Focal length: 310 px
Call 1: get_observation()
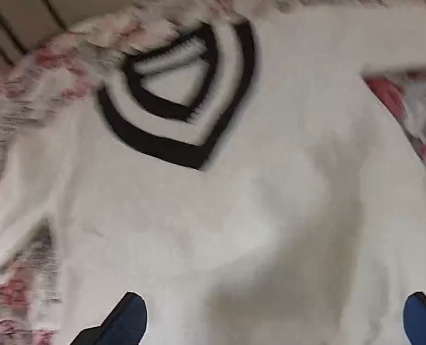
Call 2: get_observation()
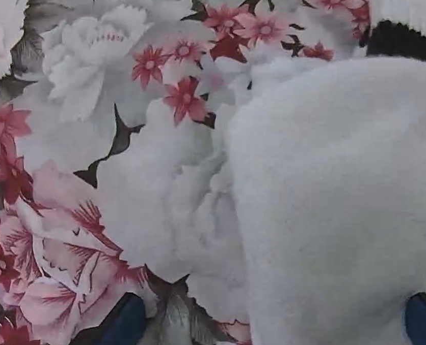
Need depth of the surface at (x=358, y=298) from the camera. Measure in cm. 8.3 cm.
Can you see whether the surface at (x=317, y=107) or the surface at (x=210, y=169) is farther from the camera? The surface at (x=210, y=169).
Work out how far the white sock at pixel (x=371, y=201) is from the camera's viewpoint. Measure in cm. 8.6 cm.
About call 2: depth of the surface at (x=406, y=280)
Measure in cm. 8.6 cm.
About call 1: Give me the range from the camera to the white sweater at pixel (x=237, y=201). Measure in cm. 23.7 cm.
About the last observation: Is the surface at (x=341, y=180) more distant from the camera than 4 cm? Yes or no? Yes.
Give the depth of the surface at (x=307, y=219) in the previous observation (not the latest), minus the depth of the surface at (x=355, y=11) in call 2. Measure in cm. 7.2 cm.
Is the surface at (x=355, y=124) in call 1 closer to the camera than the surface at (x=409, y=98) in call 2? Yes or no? No.
